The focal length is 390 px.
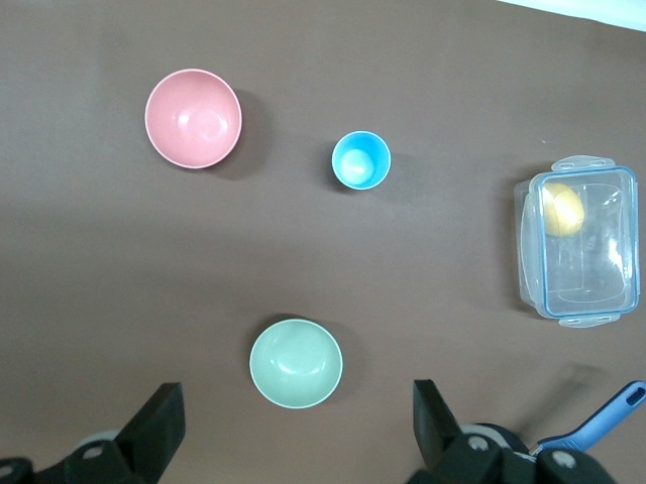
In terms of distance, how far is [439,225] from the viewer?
59.9 cm

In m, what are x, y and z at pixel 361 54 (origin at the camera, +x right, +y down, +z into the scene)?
(0.054, -0.282, 0.580)

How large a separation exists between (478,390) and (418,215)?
0.30m

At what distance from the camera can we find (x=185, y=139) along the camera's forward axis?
0.58 m

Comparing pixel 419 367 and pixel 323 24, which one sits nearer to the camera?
pixel 323 24

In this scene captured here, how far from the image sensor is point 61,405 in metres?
0.63

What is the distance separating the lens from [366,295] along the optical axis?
60.9cm

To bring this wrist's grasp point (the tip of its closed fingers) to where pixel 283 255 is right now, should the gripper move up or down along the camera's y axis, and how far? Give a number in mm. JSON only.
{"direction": "up", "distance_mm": 41}

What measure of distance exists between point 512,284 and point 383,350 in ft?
0.74

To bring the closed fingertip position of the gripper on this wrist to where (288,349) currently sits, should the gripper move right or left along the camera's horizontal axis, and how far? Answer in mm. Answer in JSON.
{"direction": "left", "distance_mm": 47}

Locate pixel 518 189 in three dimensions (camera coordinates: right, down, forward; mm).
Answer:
(292, -83, 588)

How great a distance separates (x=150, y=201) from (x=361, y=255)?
1.104ft

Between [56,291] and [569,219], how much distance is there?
779 mm

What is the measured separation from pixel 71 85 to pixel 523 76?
683mm

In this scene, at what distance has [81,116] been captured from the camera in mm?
592

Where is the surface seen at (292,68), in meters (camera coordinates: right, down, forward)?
(-0.050, -0.263, 0.582)

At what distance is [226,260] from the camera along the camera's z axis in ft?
1.99

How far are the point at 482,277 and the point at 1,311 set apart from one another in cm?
76.3

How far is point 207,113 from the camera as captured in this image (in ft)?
1.89

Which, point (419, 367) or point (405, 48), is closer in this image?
point (405, 48)

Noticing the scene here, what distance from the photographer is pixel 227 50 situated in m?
0.58

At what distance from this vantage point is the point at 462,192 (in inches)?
23.40

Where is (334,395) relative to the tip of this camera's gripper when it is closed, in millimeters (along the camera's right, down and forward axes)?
(26, 184, 460)

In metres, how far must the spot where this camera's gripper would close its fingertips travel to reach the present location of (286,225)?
0.45
